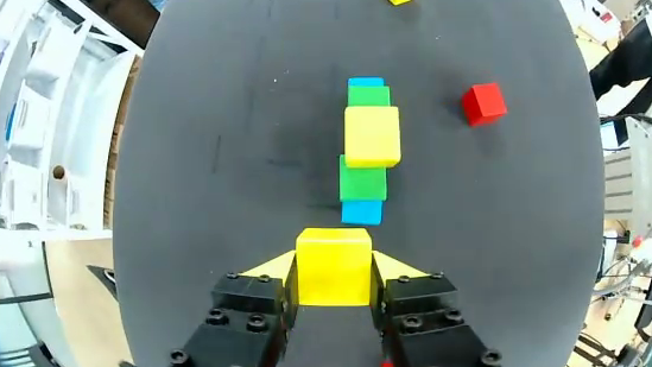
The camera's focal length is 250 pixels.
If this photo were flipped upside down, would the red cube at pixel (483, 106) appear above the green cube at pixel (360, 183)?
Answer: No.
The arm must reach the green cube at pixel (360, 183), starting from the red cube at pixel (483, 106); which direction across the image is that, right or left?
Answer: Left.
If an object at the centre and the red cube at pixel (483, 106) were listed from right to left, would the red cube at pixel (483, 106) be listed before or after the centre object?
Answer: Before.
